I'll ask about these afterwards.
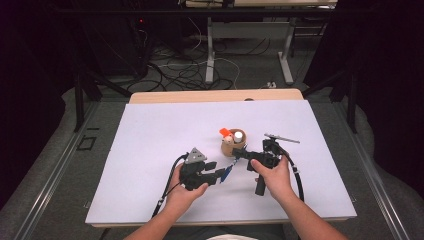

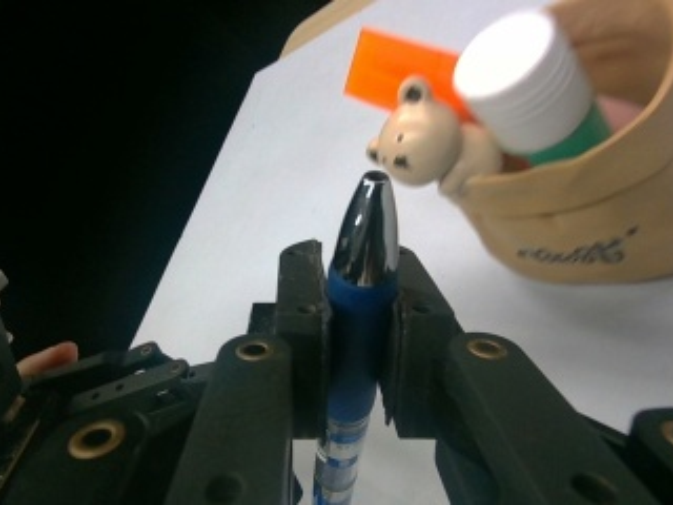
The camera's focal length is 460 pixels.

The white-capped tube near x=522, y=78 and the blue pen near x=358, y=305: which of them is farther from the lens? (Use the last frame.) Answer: The white-capped tube
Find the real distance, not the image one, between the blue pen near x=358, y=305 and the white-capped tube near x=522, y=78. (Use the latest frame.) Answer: 2.7 inches
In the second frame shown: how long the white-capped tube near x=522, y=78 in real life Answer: 1.4 inches
